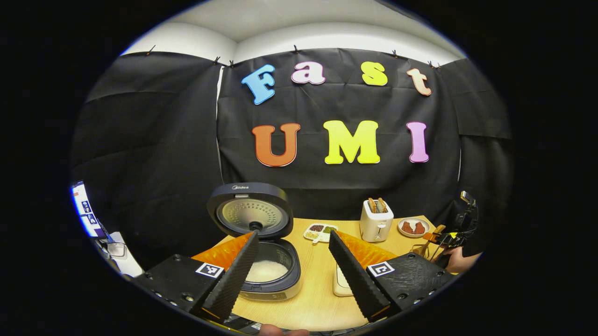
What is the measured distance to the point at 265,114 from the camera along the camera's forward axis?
0.92 meters

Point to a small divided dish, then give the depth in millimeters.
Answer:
[320, 231], 690 millimeters

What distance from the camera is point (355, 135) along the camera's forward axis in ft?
2.76

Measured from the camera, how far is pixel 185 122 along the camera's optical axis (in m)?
0.70

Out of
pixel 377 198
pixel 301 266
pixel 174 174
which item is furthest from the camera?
pixel 377 198

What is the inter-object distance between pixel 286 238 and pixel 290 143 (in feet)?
2.06

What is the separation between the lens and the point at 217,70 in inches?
31.63

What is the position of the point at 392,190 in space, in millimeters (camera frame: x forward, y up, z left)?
(800, -149, -595)

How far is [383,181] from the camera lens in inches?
32.24

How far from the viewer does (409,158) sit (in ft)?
2.39

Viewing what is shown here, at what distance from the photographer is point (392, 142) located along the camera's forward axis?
77.7cm

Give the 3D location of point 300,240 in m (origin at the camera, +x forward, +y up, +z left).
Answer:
(0.639, -0.380, -0.008)

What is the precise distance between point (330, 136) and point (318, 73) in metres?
0.50

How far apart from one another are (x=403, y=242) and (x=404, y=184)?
43.5cm

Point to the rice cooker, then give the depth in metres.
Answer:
(266, 261), 0.428 metres

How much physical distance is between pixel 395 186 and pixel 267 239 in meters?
0.81

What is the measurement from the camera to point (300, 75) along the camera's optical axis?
0.82 m

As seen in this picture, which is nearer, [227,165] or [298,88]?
[298,88]

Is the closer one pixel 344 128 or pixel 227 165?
pixel 344 128

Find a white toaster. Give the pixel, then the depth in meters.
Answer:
(376, 220), 0.522 meters

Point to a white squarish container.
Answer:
(339, 285)
